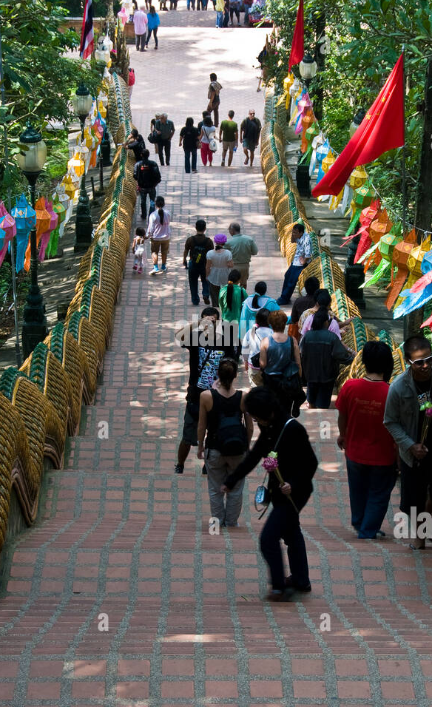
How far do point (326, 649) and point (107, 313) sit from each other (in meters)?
10.3

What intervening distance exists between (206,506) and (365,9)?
609 cm

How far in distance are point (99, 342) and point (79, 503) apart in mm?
5363

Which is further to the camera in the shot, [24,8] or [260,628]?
[24,8]

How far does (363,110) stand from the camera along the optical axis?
1945 centimetres

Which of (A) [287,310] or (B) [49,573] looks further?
(A) [287,310]

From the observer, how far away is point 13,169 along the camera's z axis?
15446mm

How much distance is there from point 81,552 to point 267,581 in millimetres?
1223

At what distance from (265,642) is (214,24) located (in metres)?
40.0

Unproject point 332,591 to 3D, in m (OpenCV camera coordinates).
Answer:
(0.73, 1.48, 7.30)

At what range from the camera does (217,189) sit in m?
25.1

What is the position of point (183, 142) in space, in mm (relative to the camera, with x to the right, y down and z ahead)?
(-715, -4589, 25610)

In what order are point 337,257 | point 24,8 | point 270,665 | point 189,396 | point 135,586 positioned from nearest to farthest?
1. point 270,665
2. point 135,586
3. point 189,396
4. point 24,8
5. point 337,257

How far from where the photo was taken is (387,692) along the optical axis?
5297 millimetres

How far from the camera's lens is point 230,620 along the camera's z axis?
21.5 ft

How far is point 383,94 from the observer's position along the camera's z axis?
36.9ft

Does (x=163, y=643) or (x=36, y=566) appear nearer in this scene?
(x=163, y=643)

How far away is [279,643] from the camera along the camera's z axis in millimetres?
5903

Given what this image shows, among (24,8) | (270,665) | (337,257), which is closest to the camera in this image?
(270,665)

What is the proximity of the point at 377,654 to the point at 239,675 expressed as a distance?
2.43ft

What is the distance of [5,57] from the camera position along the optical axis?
578 inches

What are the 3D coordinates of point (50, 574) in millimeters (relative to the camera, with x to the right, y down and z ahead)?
(-1025, 1373, 7267)

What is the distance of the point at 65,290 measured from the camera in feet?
64.1
